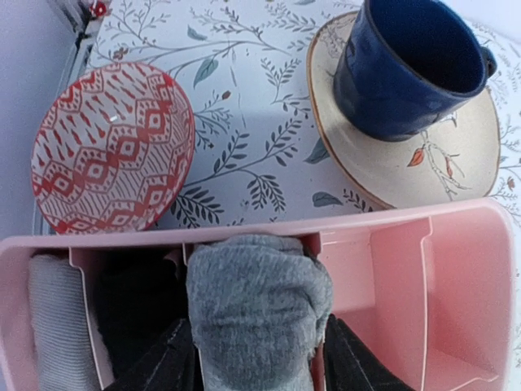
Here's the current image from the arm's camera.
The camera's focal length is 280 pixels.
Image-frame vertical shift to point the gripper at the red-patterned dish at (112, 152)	Up
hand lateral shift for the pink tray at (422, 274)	0.087 m to the right
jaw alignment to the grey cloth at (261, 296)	0.001 m to the right and 0.011 m up
